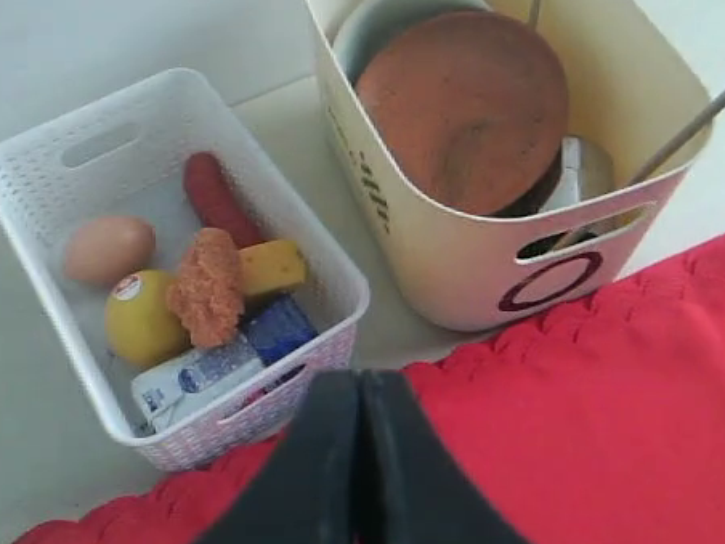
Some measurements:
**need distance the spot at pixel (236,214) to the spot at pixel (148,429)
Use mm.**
142 millimeters

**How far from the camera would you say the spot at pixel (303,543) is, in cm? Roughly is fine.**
About 7 centimeters.

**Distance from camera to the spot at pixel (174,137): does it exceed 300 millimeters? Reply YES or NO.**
YES.

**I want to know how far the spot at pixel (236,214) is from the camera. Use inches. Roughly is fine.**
20 inches or so.

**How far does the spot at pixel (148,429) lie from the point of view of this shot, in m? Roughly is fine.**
I'd say 0.46 meters.

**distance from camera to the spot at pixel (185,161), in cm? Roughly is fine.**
55 centimeters.

